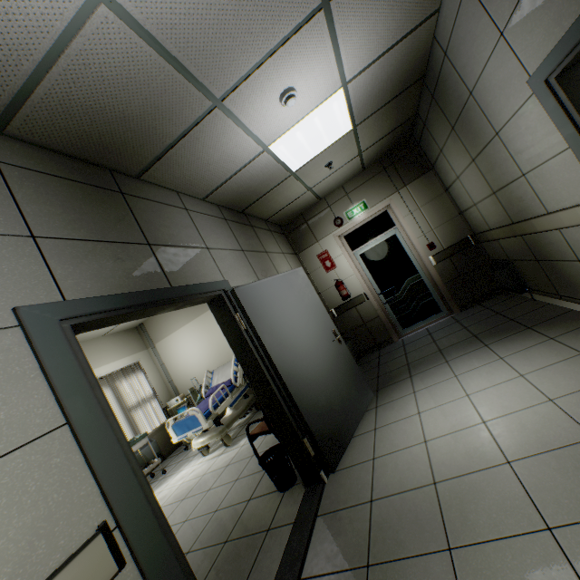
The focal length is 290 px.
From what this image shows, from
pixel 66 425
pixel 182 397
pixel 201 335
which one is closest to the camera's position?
pixel 66 425

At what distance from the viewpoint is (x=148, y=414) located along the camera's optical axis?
689 cm

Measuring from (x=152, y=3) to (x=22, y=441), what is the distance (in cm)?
212

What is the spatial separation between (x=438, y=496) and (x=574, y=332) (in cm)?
230

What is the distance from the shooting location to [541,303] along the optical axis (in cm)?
396

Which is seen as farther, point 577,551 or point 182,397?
point 182,397

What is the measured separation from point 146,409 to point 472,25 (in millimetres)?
8407

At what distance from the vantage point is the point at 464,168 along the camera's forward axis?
402 centimetres

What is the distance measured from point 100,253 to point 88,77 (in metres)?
1.00

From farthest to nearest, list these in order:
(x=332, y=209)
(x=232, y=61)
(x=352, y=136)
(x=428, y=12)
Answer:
(x=332, y=209)
(x=352, y=136)
(x=428, y=12)
(x=232, y=61)

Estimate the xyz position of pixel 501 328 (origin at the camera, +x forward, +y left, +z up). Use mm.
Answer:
(3873, -2826, -514)

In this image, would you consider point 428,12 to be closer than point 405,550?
No

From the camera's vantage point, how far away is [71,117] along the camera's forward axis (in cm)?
181

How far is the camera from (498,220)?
12.9ft

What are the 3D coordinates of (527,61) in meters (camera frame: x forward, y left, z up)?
(2.07, -1.70, 1.63)

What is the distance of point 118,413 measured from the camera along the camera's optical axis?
6383 mm

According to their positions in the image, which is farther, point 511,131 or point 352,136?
point 352,136

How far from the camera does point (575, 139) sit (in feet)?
6.57

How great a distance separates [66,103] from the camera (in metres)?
1.72

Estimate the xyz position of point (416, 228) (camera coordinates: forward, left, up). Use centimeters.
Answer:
(558, -243, 118)

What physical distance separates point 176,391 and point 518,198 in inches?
316

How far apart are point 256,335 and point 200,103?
2.03 m

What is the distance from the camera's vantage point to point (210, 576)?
2379 mm
